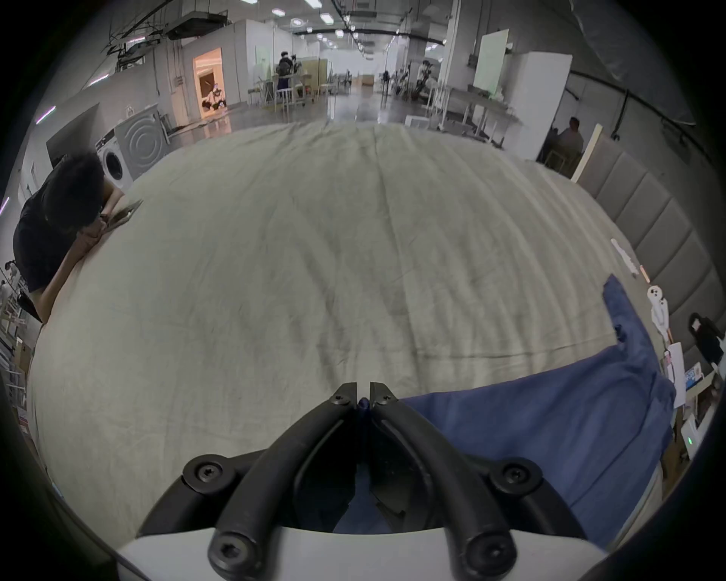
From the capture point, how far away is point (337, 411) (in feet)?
0.259

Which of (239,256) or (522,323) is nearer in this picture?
(522,323)

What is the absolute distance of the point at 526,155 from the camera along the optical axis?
1.818m

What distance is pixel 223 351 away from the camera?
146 millimetres

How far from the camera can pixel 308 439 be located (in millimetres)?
61

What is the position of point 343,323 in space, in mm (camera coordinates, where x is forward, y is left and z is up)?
(170, 15, -25)

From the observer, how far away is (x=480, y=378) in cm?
14.9

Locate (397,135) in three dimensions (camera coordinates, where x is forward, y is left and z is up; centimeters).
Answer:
(49.1, -9.5, 43.0)

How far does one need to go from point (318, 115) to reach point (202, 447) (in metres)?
4.093

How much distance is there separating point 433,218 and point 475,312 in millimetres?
138

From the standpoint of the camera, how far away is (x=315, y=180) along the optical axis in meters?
0.301

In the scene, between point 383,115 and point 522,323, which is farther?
point 383,115

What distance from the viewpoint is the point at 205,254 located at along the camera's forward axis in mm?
203

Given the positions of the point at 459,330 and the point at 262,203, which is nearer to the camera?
the point at 459,330

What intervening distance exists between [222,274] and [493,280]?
286 millimetres

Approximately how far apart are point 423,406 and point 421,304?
8.7 centimetres

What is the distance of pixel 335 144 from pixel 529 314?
0.485 meters

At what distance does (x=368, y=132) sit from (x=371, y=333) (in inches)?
22.48

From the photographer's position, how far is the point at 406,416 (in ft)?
0.242

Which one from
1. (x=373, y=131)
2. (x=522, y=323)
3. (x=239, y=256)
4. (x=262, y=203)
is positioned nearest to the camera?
(x=522, y=323)

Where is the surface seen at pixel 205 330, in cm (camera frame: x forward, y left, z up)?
(15.4, 13.8, -3.4)

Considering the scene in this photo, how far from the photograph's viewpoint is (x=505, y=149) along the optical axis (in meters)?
2.238

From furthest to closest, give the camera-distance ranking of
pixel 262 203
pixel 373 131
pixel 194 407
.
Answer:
pixel 373 131, pixel 262 203, pixel 194 407
